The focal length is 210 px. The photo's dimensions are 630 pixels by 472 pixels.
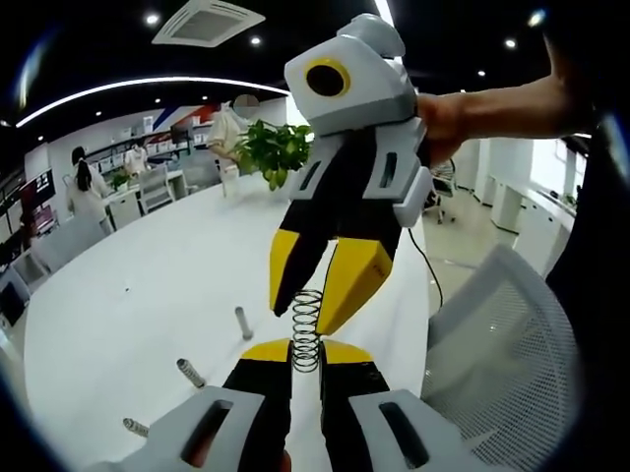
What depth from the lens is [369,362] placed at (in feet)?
0.252

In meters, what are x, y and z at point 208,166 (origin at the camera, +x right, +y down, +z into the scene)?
(-1.389, -1.063, 2.443)

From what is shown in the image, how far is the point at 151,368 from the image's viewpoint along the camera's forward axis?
0.197m

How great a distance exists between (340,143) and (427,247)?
91.93 inches

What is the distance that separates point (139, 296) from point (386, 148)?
498 mm

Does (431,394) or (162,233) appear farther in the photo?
(162,233)

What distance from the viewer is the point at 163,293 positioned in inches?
13.53

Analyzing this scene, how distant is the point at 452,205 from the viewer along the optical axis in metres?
3.387

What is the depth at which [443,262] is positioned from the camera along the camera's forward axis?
1806mm

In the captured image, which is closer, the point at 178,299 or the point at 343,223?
the point at 343,223

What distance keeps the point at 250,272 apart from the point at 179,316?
0.169 metres

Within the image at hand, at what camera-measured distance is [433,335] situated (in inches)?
10.38

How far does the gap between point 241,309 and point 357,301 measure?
0.200 meters

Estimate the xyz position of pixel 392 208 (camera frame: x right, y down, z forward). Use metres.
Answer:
(0.038, -0.017, 0.090)

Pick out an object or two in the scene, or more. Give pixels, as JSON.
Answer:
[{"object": "spring", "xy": [307, 325]}]

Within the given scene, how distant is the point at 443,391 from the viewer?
184 mm

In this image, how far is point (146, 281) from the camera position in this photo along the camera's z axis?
0.373m

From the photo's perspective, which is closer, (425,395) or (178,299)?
(425,395)
